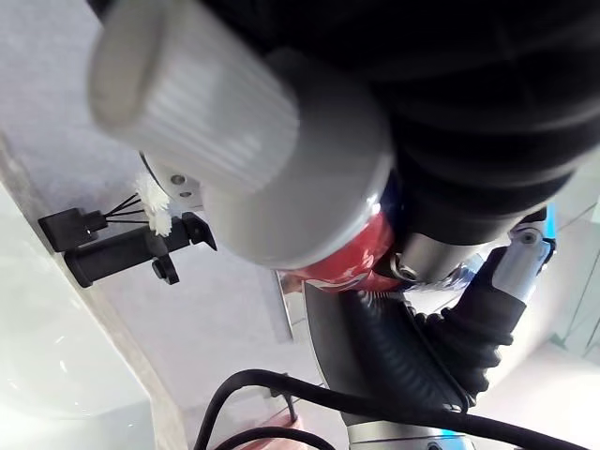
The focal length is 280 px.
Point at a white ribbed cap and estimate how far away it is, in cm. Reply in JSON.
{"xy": [180, 91], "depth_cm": 3.2}
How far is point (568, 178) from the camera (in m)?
0.06
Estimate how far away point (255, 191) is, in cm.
5.2
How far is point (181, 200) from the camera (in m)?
0.12
